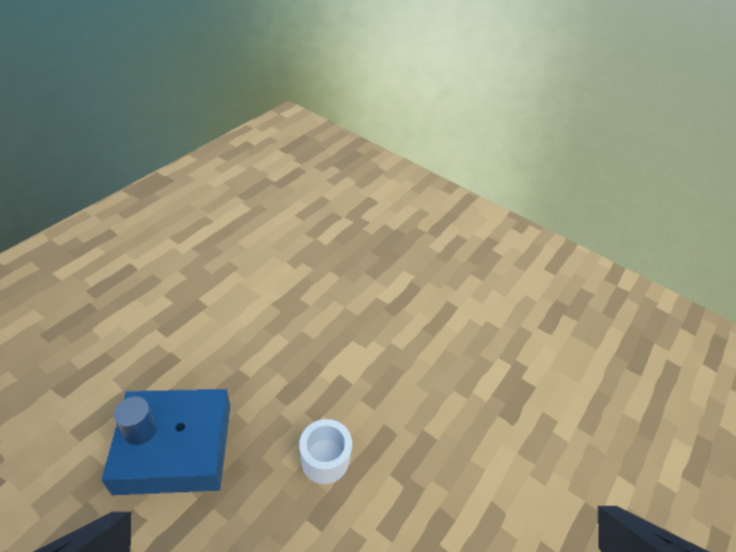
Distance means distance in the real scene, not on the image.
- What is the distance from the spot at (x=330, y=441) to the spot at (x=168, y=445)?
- about 10 cm
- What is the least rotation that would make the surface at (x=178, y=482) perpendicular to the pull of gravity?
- about 89 deg
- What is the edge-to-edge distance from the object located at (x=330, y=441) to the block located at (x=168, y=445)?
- about 5 cm
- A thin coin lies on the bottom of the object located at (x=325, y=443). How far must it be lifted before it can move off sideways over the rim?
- about 2 cm
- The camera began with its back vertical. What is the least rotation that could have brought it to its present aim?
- about 47 deg
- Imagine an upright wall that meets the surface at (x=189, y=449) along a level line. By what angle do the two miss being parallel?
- about 90 deg
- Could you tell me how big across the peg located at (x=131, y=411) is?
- about 2 cm
